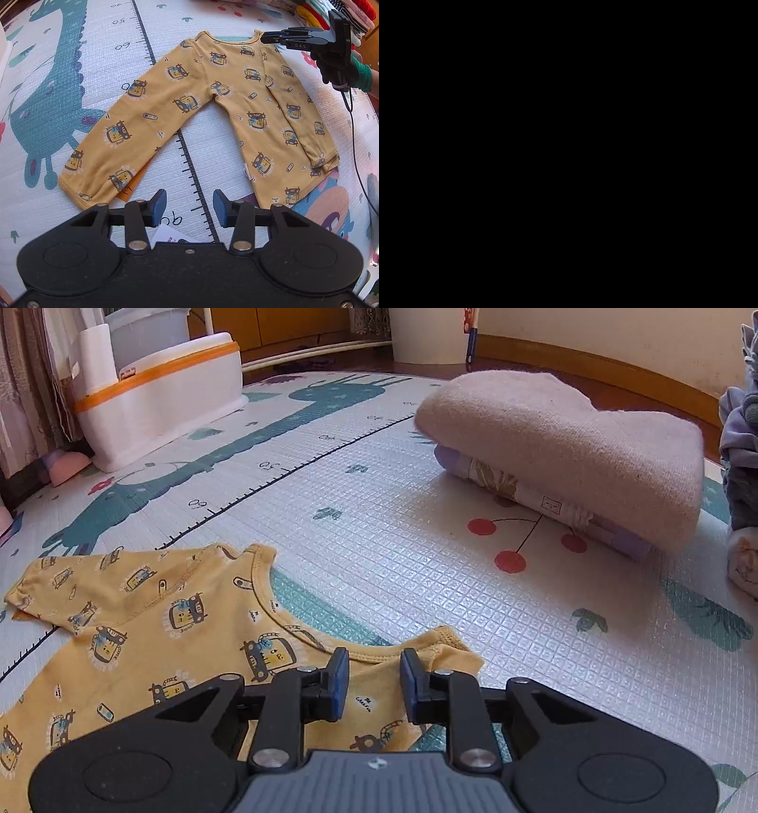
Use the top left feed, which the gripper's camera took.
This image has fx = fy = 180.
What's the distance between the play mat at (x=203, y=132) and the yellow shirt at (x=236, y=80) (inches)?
approximately 4.7in
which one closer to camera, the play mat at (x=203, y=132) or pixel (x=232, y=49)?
the play mat at (x=203, y=132)
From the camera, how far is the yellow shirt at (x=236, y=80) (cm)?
approximately 27.9cm
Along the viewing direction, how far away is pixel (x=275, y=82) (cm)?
approximately 28.2cm
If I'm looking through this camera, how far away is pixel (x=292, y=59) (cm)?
approximately 33.7cm
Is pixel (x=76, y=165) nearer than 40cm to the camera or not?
yes
